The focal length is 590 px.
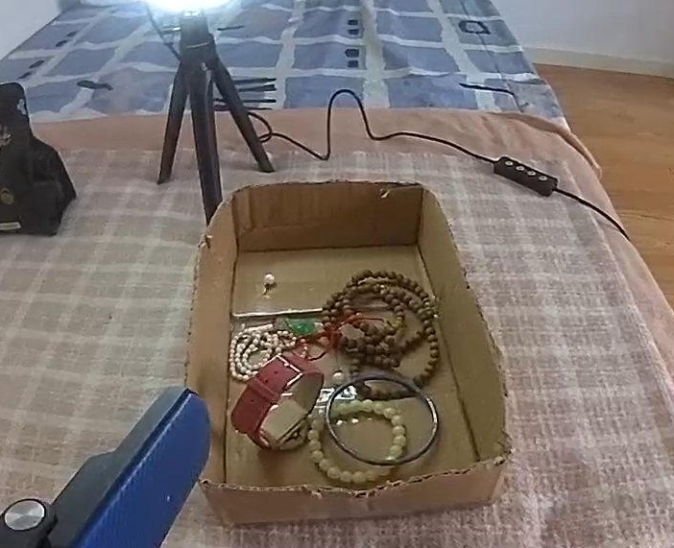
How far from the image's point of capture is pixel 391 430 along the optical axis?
365 mm

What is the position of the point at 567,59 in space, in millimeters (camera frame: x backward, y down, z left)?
(-1743, -707, -745)

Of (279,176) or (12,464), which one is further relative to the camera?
(279,176)

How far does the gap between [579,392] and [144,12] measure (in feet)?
3.749

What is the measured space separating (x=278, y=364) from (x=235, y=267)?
0.550 feet

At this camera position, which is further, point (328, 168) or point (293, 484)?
point (328, 168)

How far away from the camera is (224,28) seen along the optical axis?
1.020 m

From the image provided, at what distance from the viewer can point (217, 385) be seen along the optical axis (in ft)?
1.245

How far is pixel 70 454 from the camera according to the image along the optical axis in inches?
14.09

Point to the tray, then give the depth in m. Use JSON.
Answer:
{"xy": [340, 490], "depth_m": 0.276}

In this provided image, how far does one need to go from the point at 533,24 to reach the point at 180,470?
1892mm

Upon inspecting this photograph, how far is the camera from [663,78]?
171.3 cm

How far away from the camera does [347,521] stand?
0.327 meters

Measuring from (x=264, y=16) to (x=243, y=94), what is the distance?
0.373 meters

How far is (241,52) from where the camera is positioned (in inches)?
37.00

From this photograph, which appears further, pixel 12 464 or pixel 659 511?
pixel 12 464

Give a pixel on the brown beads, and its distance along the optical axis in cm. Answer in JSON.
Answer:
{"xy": [388, 313], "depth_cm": 44.7}

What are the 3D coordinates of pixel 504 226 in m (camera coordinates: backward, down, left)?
(-0.534, -0.043, -0.155)

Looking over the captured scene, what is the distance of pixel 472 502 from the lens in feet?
1.041

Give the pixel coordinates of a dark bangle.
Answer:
(383, 418)
